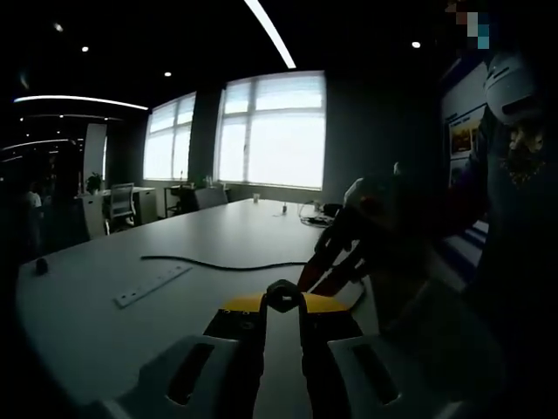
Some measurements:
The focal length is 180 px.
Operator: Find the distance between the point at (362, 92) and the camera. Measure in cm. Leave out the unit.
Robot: 196.5
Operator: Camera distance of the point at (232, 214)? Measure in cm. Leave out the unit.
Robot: 138.1
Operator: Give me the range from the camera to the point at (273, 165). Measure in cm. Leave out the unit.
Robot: 270.5
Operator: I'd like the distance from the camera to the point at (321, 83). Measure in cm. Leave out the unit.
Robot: 222.8
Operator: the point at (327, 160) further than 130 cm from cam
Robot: yes
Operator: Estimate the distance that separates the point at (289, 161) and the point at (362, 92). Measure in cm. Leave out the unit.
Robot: 148.0
